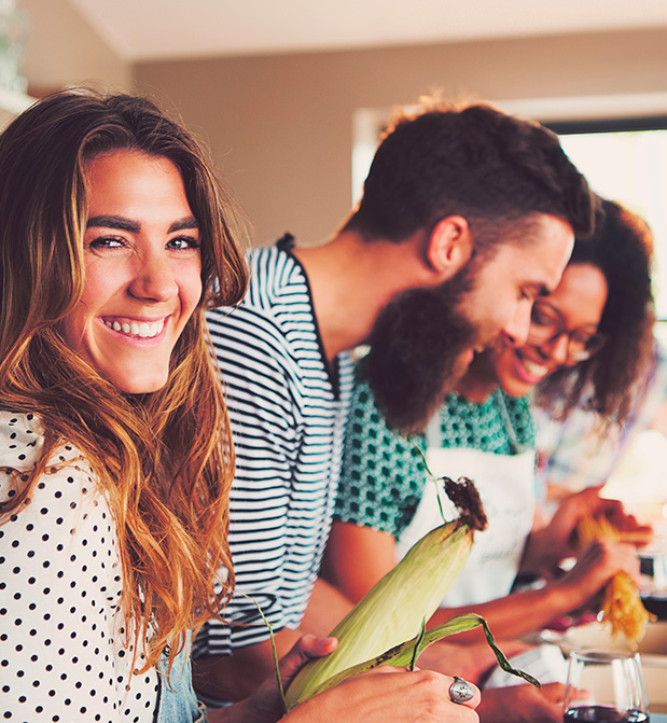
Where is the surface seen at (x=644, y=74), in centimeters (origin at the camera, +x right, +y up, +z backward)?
(123, 113, -317)

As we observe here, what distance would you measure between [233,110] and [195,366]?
2.78 meters

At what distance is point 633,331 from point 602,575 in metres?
0.67

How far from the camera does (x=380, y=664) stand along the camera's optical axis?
2.27 ft

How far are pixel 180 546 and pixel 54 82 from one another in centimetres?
252

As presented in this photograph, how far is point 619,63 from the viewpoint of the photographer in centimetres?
318

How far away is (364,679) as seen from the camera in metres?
0.66

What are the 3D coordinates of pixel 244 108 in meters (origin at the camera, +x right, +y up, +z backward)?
(-0.38, 1.08, -3.43)

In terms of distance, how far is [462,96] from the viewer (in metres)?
3.18

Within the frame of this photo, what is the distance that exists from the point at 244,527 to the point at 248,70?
9.08ft

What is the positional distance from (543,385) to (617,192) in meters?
1.84

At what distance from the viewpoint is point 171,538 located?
73cm

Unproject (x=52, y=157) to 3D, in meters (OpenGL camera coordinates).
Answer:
(-0.24, 0.17, -0.69)

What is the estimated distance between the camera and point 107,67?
3.28 m

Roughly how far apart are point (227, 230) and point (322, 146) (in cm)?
263

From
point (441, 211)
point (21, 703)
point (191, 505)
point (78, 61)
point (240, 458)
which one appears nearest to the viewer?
point (21, 703)

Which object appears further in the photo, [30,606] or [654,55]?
[654,55]

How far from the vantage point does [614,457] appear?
219 cm

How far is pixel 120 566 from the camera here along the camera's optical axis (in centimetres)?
60

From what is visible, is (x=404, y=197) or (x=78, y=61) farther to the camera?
(x=78, y=61)

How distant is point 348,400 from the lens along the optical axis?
1288 mm

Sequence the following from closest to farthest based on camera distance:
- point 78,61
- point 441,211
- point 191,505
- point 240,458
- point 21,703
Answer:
point 21,703, point 191,505, point 240,458, point 441,211, point 78,61

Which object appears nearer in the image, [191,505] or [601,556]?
[191,505]
